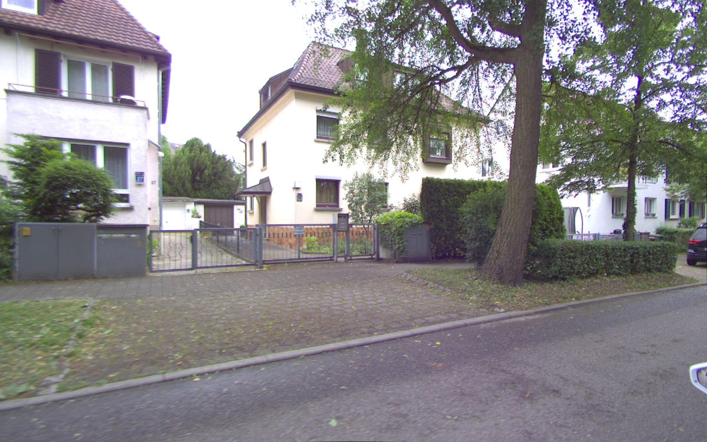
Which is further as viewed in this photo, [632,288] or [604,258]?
[604,258]

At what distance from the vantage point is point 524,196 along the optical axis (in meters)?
7.06

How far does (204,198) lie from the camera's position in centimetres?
3028

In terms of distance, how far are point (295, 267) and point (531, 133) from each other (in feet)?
20.3

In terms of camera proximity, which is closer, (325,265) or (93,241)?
(93,241)

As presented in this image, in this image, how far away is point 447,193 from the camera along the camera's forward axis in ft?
41.3

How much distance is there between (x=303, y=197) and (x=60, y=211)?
8519 millimetres

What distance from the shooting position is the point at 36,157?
7.99 meters

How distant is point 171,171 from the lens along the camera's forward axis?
34.3 m

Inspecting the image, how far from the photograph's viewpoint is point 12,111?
10.0m

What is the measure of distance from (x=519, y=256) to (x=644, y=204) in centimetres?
2551

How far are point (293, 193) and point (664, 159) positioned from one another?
41.2ft

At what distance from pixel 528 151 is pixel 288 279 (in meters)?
5.61

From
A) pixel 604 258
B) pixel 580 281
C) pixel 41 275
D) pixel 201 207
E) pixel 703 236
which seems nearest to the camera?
pixel 41 275

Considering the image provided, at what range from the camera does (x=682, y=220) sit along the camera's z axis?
25.7 meters

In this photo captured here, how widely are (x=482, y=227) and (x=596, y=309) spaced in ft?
8.51

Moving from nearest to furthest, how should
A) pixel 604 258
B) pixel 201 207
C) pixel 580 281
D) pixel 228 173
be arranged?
pixel 580 281 < pixel 604 258 < pixel 201 207 < pixel 228 173

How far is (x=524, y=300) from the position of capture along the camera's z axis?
650cm

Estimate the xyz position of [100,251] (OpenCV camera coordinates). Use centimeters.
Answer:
(-549, 57, 777)

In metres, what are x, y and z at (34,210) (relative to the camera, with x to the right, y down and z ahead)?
(-7.19, -0.28, 8.10)

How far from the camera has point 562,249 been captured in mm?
7983

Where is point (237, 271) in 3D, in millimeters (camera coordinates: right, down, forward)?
(-2892, 1111, 8828)

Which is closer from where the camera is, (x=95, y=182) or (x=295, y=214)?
(x=95, y=182)
